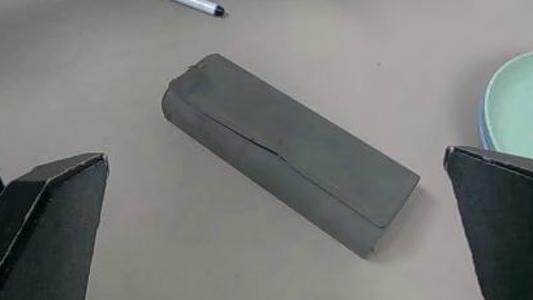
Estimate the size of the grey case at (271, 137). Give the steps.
True size ≈ 14.3 cm
Edges: (182, 77), (392, 218)
Size in the image = √((392 − 182)² + (218 − 77)²) = 253 px
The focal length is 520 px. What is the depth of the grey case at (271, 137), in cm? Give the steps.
Distance from the camera = focal length × true size / size in the image = 520 × 14.3 / 253 = 29.4 cm
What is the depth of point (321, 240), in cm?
25.6
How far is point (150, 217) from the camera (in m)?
0.270
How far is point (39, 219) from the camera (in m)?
0.071
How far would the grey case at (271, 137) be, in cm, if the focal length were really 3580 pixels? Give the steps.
Distance from the camera = focal length × true size / size in the image = 3580 × 14.3 / 253 = 202.3 cm
